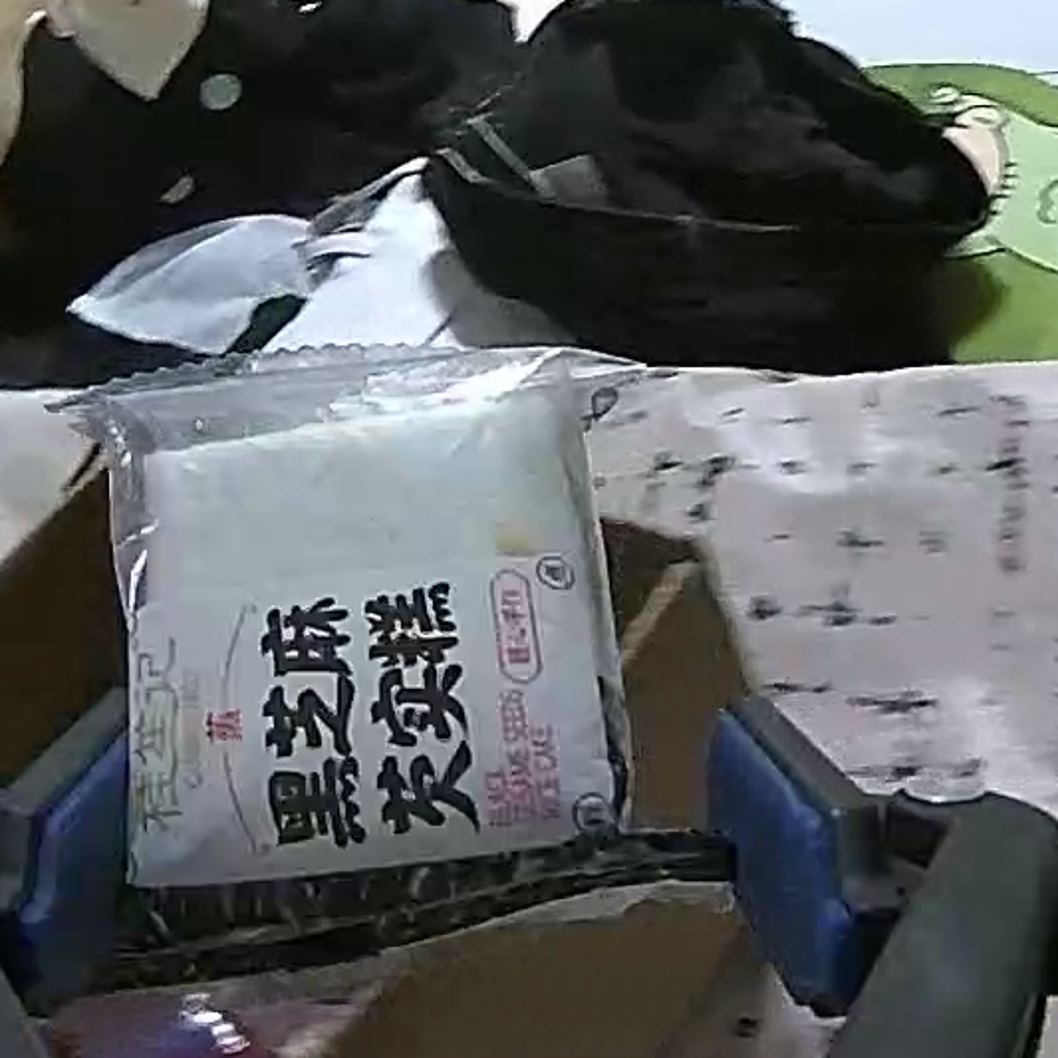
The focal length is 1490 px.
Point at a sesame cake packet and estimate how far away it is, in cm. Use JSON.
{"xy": [362, 626], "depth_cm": 12.2}
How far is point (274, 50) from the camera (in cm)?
138.9
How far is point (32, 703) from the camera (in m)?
0.332
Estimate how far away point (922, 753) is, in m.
0.317
